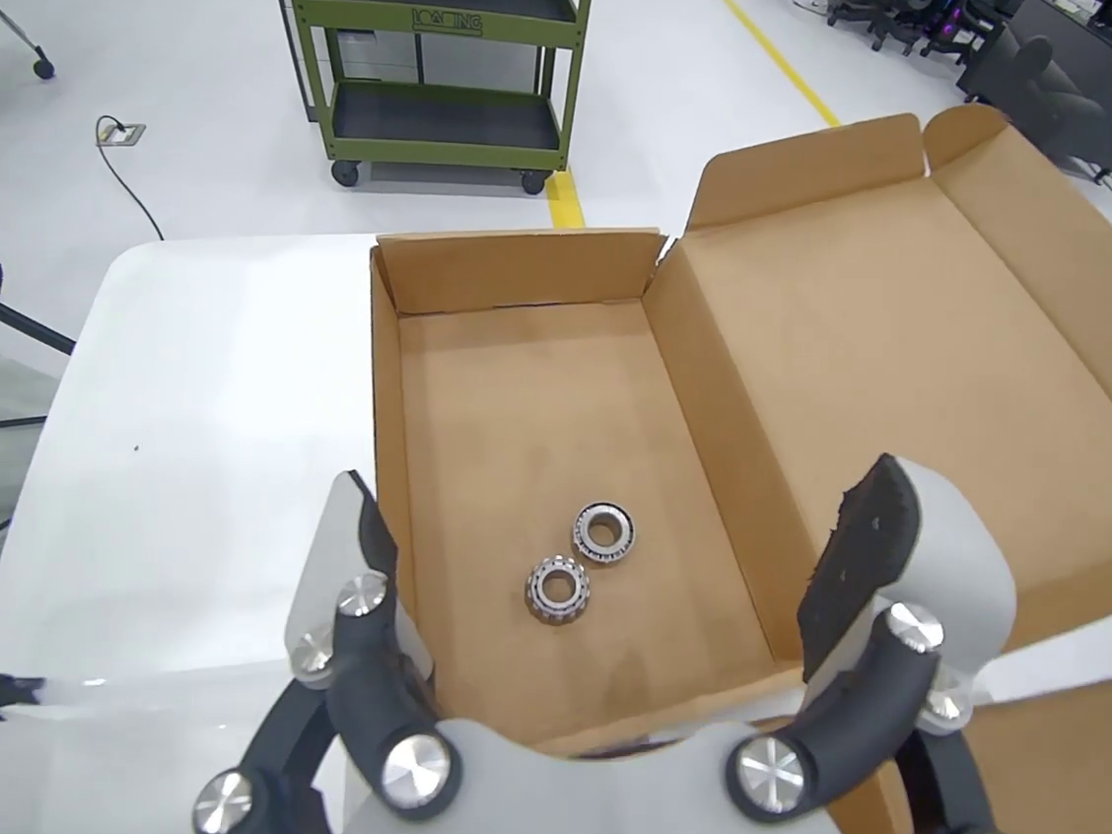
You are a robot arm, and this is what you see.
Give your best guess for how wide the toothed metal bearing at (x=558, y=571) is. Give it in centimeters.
About 3.6 cm
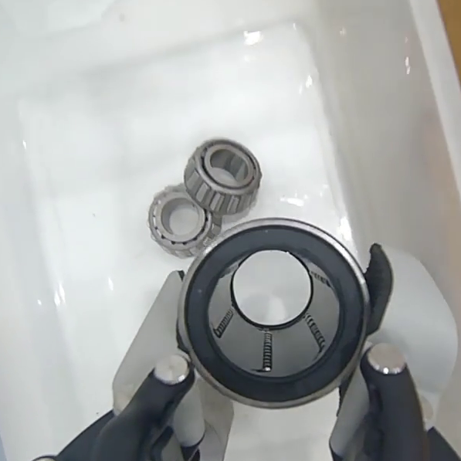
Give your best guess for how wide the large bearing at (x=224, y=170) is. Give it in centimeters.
About 3.5 cm
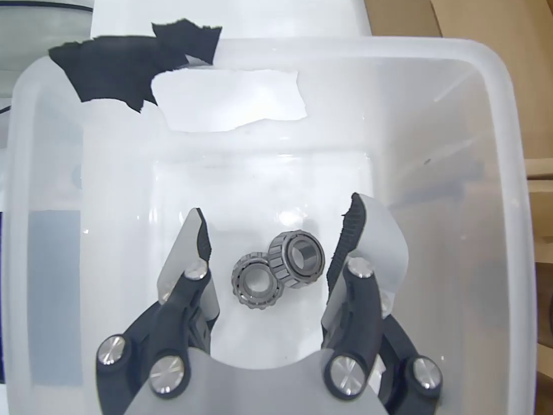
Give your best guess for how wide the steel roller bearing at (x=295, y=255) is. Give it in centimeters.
About 3.6 cm
